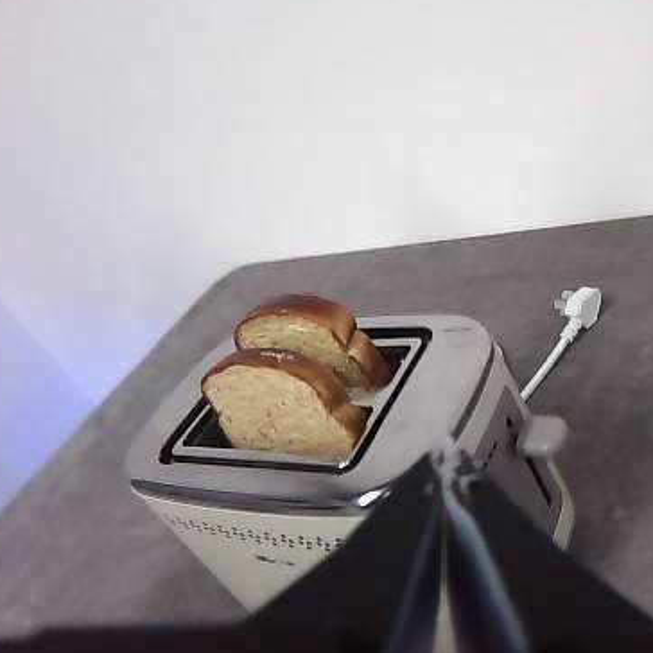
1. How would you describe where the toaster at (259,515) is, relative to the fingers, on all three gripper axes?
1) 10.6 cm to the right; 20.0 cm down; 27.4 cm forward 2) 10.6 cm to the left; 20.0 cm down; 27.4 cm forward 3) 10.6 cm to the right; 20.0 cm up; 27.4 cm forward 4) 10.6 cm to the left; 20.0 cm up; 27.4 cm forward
2
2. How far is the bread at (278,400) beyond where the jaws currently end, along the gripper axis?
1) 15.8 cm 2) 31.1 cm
2
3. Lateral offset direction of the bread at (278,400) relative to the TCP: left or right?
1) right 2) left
2
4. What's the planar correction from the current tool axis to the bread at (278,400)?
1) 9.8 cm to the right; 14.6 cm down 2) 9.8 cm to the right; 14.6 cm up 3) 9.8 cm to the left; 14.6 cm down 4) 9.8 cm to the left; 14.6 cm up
3
